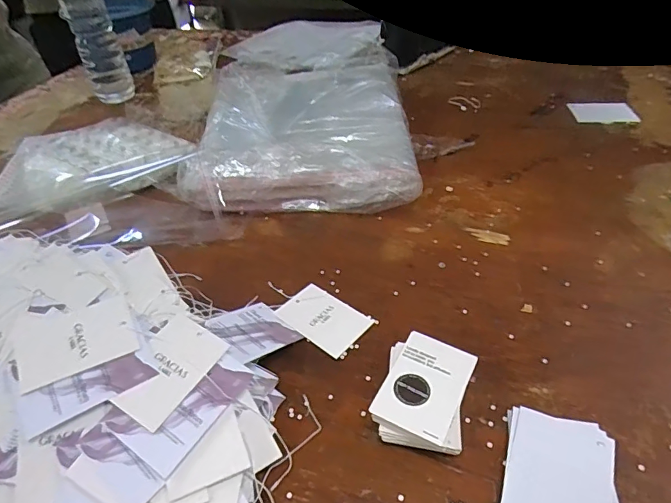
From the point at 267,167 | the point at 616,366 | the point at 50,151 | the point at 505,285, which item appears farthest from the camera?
the point at 50,151

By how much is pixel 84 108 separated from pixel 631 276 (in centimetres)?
99.0

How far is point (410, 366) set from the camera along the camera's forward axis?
15.19 inches

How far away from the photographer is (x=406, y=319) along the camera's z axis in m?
0.463

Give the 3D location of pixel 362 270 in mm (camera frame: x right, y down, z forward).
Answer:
(31, 22, 522)

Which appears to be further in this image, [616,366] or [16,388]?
[616,366]

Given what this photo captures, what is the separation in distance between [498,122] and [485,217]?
260 mm

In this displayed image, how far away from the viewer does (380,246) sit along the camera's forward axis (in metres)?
0.550

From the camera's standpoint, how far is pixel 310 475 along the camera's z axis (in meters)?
0.354

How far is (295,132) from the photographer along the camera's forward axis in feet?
2.216

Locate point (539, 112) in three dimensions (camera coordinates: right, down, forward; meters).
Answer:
(0.351, -0.239, 0.773)

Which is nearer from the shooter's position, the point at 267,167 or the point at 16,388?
the point at 16,388

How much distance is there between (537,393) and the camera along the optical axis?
0.394 meters

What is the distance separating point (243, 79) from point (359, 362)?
527 millimetres

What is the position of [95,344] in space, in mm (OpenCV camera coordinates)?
(-201, 78, 377)

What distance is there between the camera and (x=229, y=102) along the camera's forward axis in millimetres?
748

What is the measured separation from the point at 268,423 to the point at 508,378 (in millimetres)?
217

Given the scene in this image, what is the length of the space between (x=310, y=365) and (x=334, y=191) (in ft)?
0.837

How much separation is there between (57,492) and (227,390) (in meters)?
0.133

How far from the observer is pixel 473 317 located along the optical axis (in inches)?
18.20

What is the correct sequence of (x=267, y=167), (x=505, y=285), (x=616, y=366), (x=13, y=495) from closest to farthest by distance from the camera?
(x=13, y=495), (x=616, y=366), (x=505, y=285), (x=267, y=167)

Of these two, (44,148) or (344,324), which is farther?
(44,148)

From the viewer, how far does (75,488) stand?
0.322 metres
